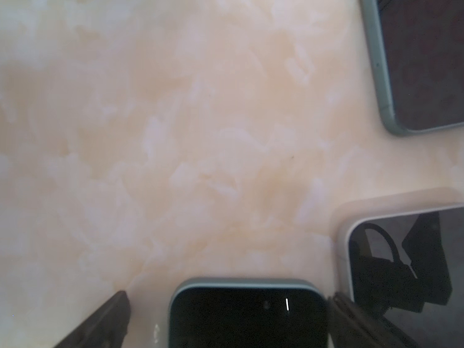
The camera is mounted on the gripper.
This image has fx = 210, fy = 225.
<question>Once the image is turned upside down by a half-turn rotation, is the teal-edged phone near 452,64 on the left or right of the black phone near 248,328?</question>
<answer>left</answer>
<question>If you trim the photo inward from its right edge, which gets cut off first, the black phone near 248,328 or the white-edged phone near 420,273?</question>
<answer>the white-edged phone</answer>
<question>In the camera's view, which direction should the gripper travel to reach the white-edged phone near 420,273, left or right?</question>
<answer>right</answer>
